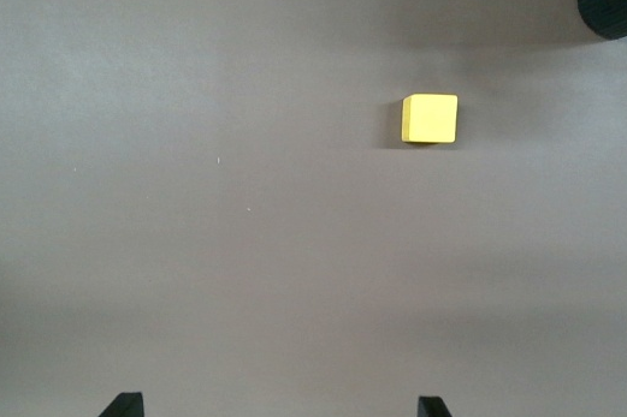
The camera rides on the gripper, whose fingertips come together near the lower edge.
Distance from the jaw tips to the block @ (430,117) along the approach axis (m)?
About 0.349 m.
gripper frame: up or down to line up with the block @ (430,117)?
Up.
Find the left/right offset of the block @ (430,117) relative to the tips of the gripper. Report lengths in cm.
Right 13.5 cm.
